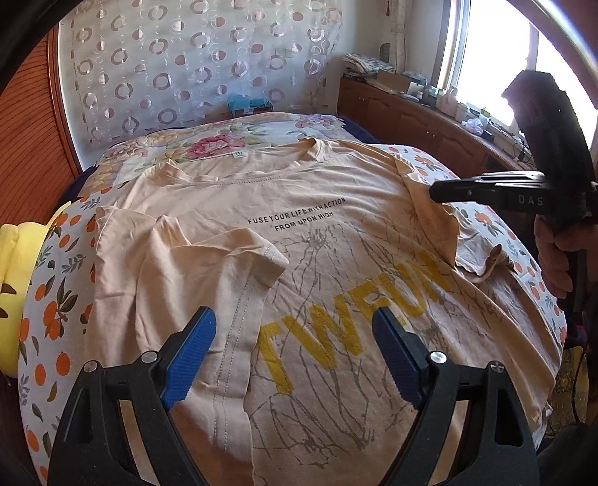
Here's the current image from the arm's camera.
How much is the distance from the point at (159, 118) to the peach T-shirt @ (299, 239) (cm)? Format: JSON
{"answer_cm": 188.7}
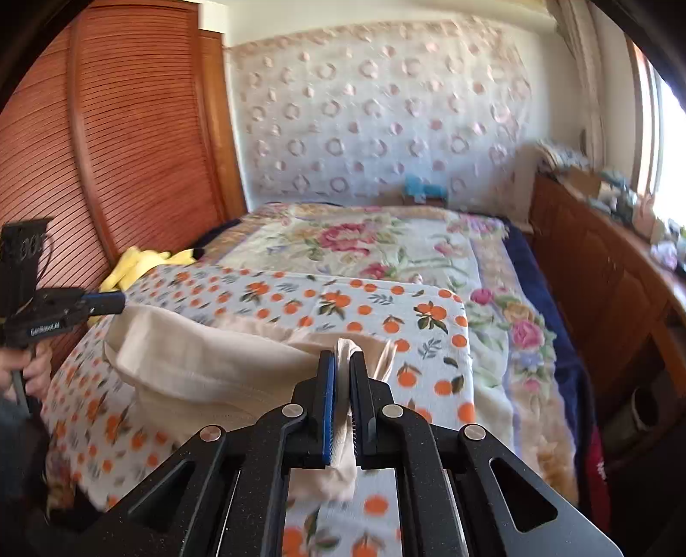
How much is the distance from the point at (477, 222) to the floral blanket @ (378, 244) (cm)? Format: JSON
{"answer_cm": 58.7}
